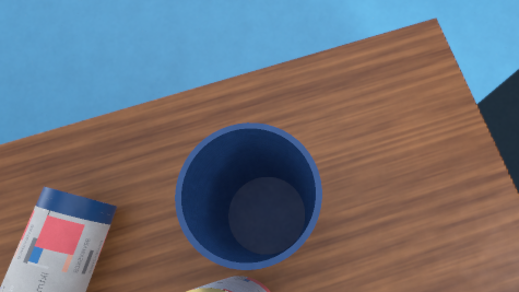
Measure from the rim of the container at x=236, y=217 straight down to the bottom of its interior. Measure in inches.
4.8 inches
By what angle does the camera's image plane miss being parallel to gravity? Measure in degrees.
74 deg
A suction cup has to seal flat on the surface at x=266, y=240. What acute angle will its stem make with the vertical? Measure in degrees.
0 deg
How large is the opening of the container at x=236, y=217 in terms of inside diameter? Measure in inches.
2.9 inches
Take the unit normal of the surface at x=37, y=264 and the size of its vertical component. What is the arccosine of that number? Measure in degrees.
8 deg
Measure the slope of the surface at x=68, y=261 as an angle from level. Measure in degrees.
46 deg
